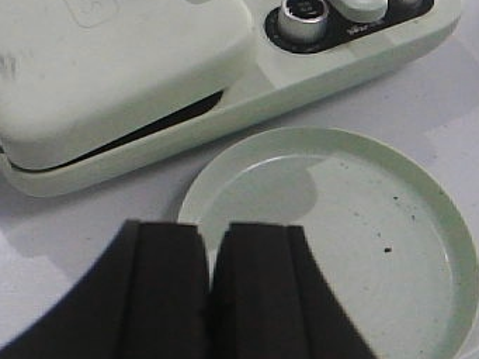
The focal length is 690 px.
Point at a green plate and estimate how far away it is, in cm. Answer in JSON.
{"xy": [389, 240], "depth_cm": 44.5}
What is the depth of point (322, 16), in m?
0.461
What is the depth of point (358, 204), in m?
0.460
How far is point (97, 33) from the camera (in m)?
0.406
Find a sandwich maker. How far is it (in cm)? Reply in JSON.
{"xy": [103, 24], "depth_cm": 40.9}
